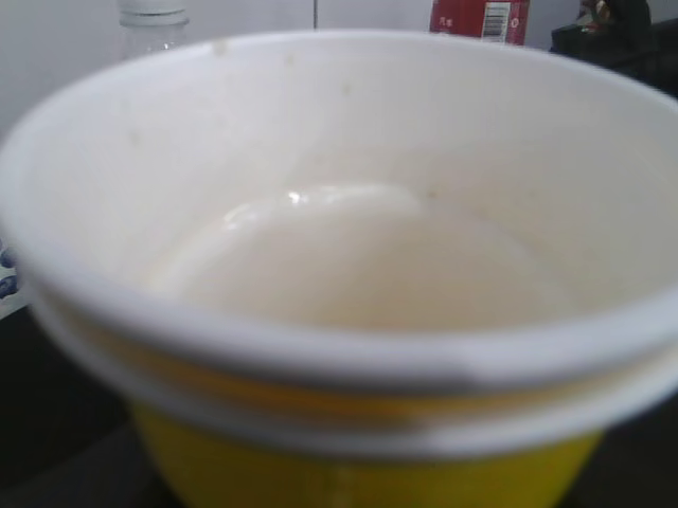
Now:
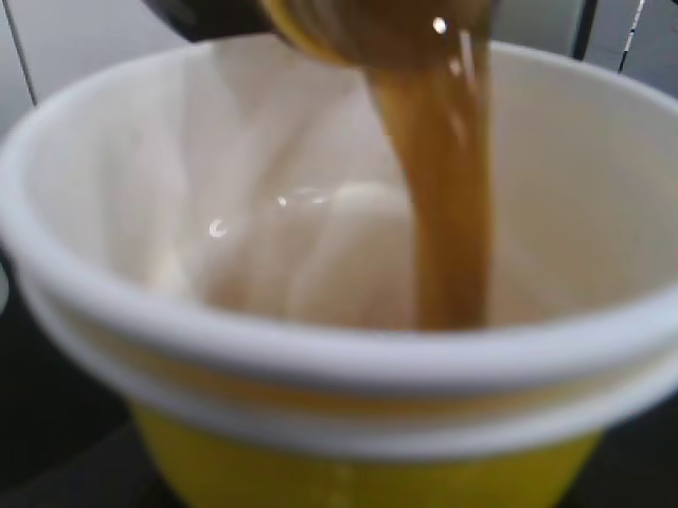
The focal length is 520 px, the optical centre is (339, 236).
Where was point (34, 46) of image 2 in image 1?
[325, 17]
